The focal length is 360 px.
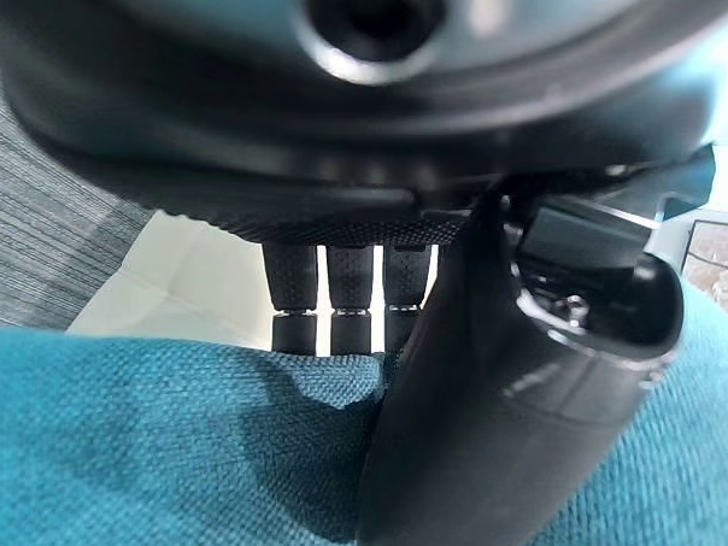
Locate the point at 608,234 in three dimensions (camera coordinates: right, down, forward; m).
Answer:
(0.043, -0.007, 0.062)

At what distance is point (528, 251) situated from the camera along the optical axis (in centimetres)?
6.5

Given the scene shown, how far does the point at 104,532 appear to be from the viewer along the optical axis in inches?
3.10

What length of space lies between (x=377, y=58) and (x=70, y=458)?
0.331 ft

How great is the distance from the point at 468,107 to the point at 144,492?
10.0 cm

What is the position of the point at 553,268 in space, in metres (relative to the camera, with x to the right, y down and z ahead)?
(0.035, -0.001, 0.065)

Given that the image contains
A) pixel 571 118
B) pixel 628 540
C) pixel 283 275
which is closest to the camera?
pixel 571 118

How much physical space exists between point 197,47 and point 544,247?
60 mm

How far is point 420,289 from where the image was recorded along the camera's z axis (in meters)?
0.126

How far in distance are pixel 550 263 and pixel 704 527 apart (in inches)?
2.55

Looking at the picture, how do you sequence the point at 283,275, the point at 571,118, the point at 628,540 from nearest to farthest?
the point at 571,118, the point at 628,540, the point at 283,275

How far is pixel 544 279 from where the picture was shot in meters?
0.064

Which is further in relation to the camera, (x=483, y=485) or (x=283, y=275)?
(x=283, y=275)

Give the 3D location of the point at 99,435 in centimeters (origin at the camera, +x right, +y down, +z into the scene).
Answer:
(-6.0, 3.7, 8.6)

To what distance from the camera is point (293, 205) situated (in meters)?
0.064

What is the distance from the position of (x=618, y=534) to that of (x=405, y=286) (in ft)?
0.274

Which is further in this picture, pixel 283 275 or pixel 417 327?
pixel 283 275

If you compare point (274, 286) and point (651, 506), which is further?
point (274, 286)

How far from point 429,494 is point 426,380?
0.025m

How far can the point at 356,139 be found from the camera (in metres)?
0.052

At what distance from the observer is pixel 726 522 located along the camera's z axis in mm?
68

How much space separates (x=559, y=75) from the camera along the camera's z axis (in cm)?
4.4

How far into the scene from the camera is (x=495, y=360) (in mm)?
59
